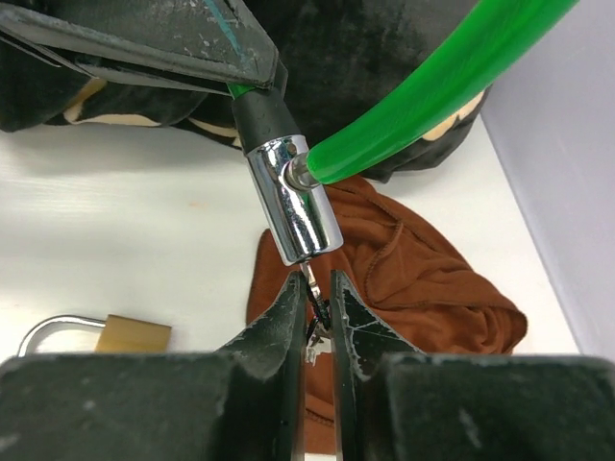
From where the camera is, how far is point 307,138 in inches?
17.93

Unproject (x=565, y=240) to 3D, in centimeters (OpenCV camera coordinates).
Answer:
(38.4, 1.5, 59.7)

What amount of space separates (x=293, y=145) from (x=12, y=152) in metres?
0.361

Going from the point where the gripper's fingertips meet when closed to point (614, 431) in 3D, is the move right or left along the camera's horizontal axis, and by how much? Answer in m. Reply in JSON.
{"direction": "right", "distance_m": 0.018}

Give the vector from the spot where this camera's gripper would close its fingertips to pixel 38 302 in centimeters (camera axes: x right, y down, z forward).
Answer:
(-21.5, 3.9, 18.3)

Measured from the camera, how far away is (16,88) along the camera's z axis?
0.310 m

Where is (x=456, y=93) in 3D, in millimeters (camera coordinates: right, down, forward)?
(25, -23, 68)

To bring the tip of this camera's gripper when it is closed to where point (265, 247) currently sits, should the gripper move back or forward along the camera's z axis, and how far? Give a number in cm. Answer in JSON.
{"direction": "forward", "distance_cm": 27.4}

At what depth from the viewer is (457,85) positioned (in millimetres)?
67

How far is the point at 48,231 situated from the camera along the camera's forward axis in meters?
0.359

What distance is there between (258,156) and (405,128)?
0.202ft

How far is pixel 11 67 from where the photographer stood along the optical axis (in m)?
0.298

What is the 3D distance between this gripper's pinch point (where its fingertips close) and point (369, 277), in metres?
0.291

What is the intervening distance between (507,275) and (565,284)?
10.9cm

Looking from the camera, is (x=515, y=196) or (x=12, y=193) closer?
(x=12, y=193)

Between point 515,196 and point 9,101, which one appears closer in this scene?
point 9,101

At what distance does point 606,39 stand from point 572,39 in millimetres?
53

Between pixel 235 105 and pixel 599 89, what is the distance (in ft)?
2.044

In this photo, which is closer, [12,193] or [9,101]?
[9,101]

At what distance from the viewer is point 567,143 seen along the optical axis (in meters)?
0.598

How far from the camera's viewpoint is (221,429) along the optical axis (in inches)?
1.23

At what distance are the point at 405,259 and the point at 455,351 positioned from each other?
11.1 centimetres

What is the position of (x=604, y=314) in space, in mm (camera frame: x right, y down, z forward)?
(405, 114, 543)

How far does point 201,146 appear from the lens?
18.10 inches

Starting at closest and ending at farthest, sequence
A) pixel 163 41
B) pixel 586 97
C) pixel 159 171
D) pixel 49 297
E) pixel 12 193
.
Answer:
pixel 163 41
pixel 49 297
pixel 12 193
pixel 159 171
pixel 586 97

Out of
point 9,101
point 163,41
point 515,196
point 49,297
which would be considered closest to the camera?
point 163,41

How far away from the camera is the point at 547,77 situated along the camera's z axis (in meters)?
0.631
